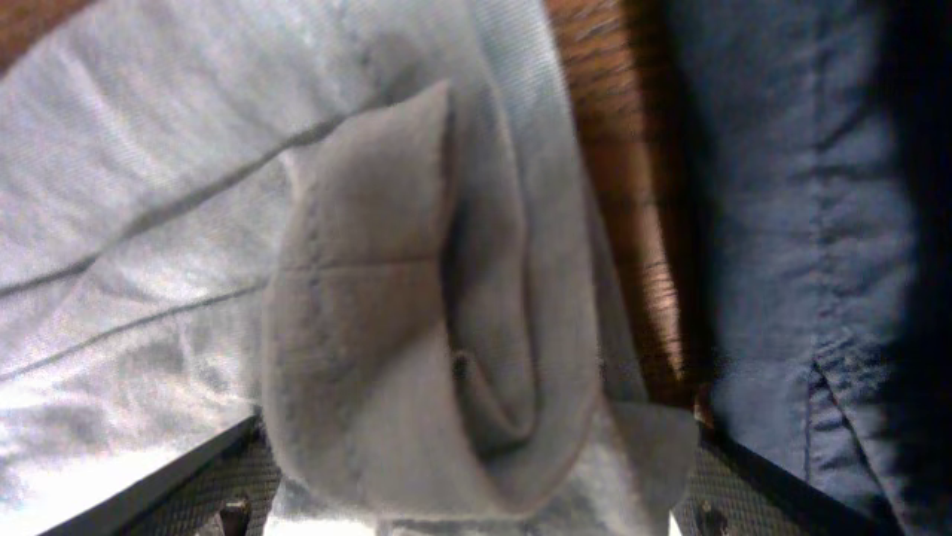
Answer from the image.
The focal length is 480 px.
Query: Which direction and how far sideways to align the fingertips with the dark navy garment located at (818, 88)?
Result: 4 cm to the right
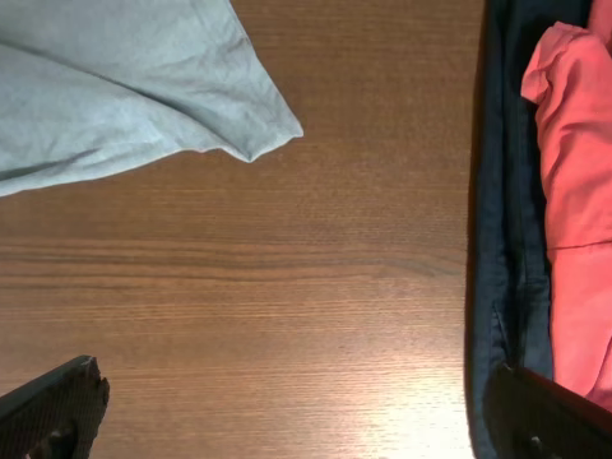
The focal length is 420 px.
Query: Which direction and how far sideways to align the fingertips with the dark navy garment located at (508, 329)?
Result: 17 cm to the right
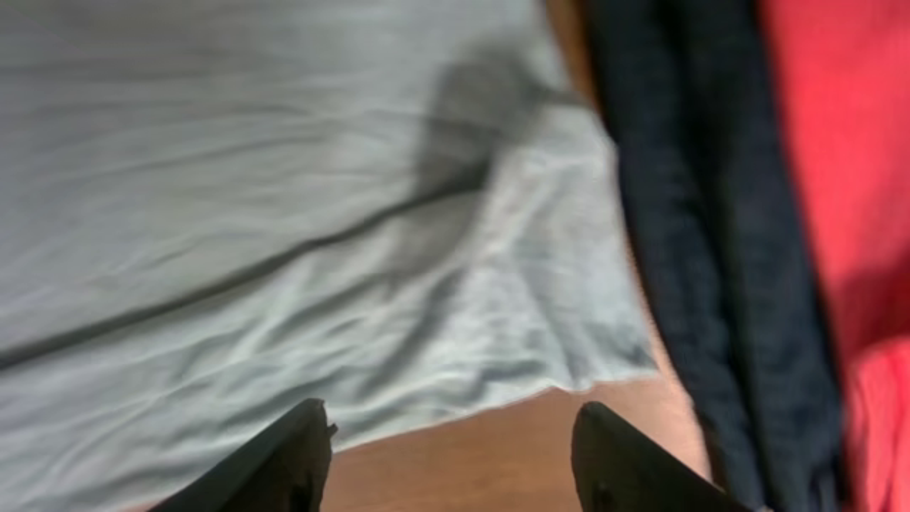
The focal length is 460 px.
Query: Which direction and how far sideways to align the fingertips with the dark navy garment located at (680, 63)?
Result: 8 cm to the right
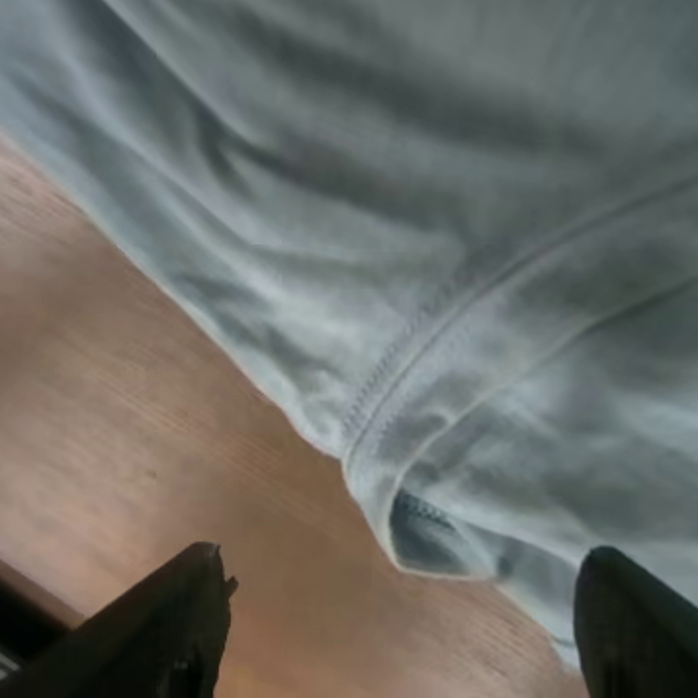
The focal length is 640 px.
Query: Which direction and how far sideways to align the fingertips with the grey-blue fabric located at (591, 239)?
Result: 4 cm to the right
